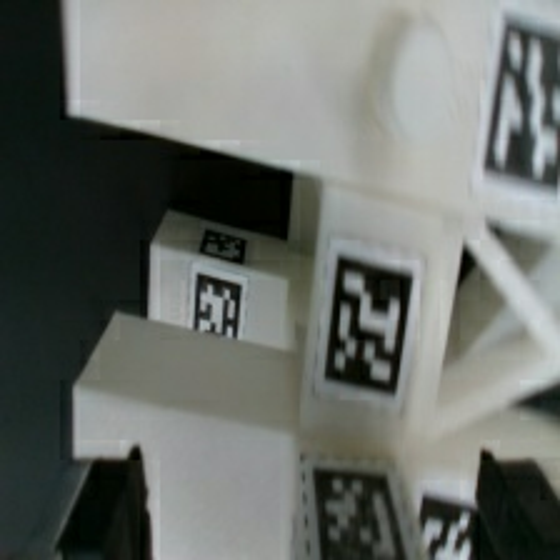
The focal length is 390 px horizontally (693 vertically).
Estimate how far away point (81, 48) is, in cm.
8.5
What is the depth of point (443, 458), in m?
0.11
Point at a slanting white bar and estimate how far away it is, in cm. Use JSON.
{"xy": [476, 386], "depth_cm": 10.8}
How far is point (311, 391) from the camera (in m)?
0.10
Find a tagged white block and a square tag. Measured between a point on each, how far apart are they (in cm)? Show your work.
Tagged white block: pixel (206, 276), depth ≈ 16.9 cm
Square tag: pixel (218, 298), depth ≈ 17.1 cm
Offset in the image plane ≈ 0.7 cm
Depth offset = 17.1 - 16.9 = 0.2 cm
Straight-line distance = sqrt(offset in the image plane^2 + depth offset^2) = sqrt(0.7^2 + 0.2^2) = 0.7 cm
